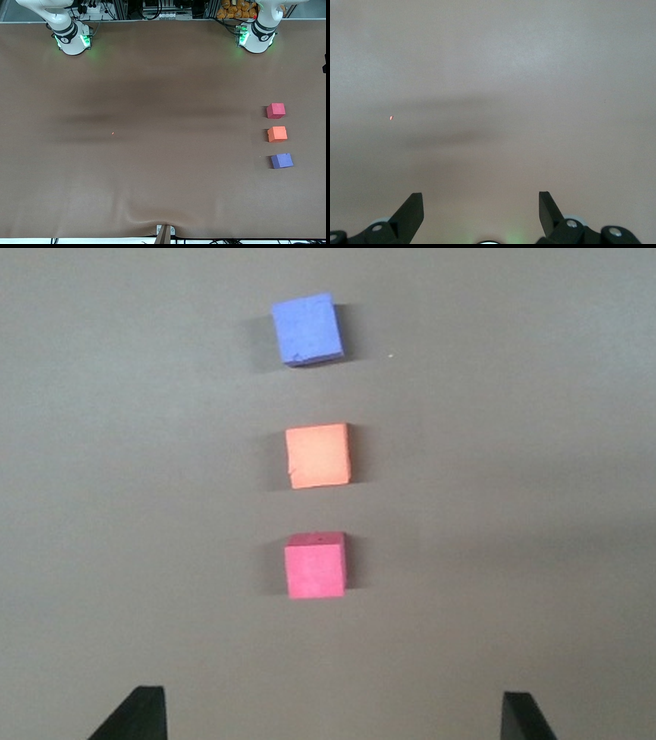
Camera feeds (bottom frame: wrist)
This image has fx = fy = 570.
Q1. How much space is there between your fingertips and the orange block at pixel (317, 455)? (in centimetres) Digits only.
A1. 44.2

